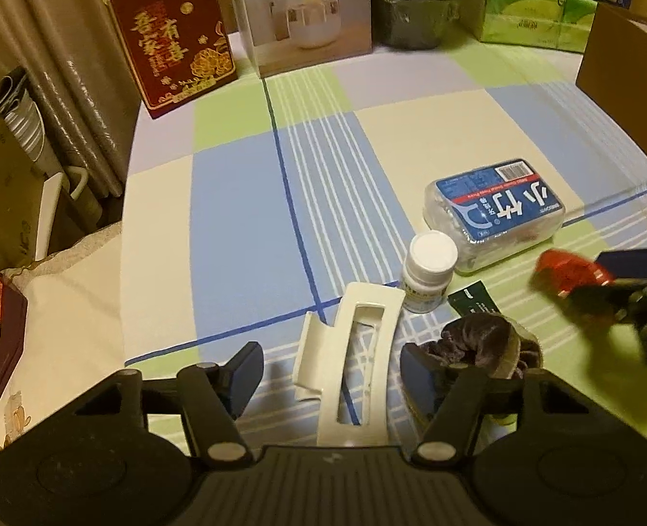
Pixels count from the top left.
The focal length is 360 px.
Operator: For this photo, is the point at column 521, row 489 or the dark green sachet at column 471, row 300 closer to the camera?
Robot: Going with the point at column 521, row 489.
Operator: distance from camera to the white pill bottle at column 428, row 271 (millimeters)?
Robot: I'd estimate 164 millimeters.
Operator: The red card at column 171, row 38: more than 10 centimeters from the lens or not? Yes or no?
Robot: yes
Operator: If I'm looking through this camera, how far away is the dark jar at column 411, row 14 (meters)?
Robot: It's roughly 0.312 meters from the lens.
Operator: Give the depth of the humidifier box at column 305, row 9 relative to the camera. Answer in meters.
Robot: Looks like 0.296 meters.
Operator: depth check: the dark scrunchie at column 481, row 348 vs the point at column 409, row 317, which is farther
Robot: The point at column 409, row 317 is further away.
